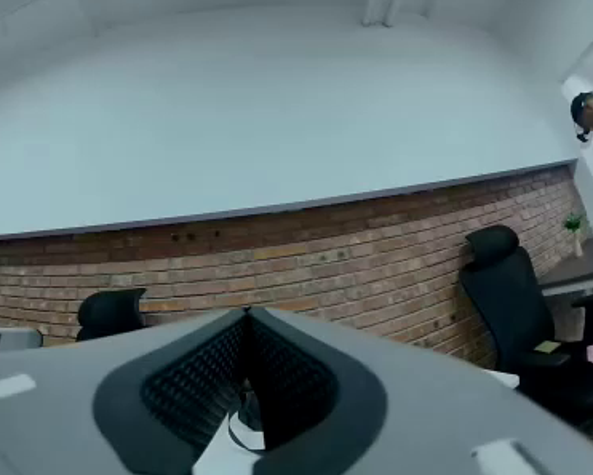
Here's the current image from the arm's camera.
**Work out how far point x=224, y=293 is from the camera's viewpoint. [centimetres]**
Somewhere near 97.6 centimetres.

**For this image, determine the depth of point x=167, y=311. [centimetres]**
The camera is 91.8 centimetres from point x=167, y=311.

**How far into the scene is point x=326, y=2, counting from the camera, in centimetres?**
Depth: 140.1 centimetres.

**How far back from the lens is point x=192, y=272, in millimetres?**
Close to 973 millimetres.

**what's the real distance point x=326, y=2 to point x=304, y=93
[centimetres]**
It comes to 118.3 centimetres.

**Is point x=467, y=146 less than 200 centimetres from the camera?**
Yes

